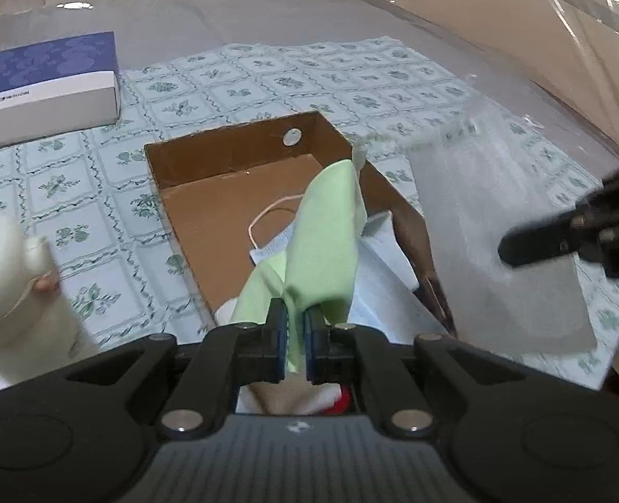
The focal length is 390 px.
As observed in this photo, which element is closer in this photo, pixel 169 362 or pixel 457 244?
pixel 169 362

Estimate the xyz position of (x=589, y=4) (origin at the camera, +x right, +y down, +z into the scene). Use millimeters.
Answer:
(820, -675, 737)

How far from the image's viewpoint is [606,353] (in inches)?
14.57

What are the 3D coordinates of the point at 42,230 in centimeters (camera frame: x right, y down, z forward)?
(-28.0, -1.5, 34.3)

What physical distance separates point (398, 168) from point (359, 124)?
0.110 m

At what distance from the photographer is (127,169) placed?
419 millimetres

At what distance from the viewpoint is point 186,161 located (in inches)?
15.64

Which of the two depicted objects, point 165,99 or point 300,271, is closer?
point 300,271

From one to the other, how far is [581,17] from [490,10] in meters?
0.319

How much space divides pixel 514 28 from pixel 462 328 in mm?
1184

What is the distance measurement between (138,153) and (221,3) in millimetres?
720

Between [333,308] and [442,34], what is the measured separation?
1254mm

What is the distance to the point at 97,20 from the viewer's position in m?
0.737

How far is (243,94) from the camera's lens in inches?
22.24

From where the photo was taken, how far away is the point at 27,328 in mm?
144

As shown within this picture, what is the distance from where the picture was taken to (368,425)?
0.062 meters

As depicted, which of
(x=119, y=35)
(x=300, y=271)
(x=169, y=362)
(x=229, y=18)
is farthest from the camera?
(x=229, y=18)

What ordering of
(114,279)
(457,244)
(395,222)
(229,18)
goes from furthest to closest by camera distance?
(229,18) → (395,222) → (114,279) → (457,244)

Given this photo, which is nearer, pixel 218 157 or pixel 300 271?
pixel 300 271

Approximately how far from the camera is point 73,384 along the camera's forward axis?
6.3 centimetres

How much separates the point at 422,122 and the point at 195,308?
0.502m

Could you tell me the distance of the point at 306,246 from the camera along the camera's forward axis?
0.154 metres

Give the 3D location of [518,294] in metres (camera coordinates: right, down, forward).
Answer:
(0.107, 0.024, 0.180)
